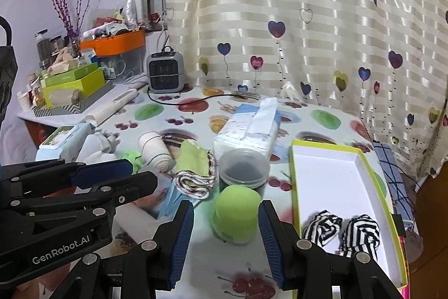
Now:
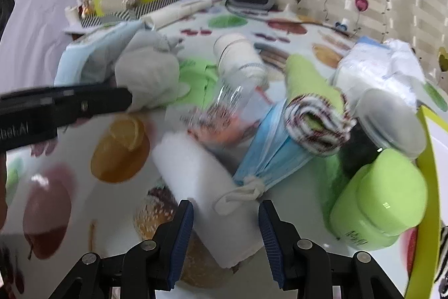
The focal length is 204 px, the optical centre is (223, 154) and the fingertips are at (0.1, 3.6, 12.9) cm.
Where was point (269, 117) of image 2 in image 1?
[171, 185]
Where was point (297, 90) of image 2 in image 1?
[178, 168]
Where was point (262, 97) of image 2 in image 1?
[164, 176]
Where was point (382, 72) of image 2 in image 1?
[239, 136]
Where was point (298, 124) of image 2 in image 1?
[183, 186]
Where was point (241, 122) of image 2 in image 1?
[156, 191]
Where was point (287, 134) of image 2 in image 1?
[179, 192]
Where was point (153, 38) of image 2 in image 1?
[99, 140]
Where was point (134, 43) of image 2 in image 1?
[87, 145]
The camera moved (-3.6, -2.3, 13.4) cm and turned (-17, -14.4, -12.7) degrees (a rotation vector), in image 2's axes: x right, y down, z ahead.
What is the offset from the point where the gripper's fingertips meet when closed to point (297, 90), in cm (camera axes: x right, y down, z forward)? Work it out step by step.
Same point in image 1: (178, 168)
Lens distortion: too large to triangulate
Estimated depth ≈ 12.3 cm
Right of the camera ≈ 4.8 cm
Down from the camera ≈ -4.2 cm
Offset = (right, down, depth) - fingertips = (4.8, -4.2, 12.3) - (0.1, 3.6, 12.9) = (4.7, -7.8, -0.6) cm
Between the fingers? no
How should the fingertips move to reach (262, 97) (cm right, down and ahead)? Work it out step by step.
Same point in image 1: (164, 176)
Lens distortion: too large to triangulate
Estimated depth ≈ 14.6 cm
Right of the camera = (x - centre x) · depth / focal length = (262 - 223) · 14.6 / 204 = 2.8 cm
Down from the camera = (y - centre y) · depth / focal length = (97 - 154) · 14.6 / 204 = -4.1 cm
Offset = (right, down, depth) - fingertips = (2.8, -4.1, 14.6) - (0.1, 3.6, 12.9) = (2.7, -7.7, 1.7) cm
Between the fingers? no
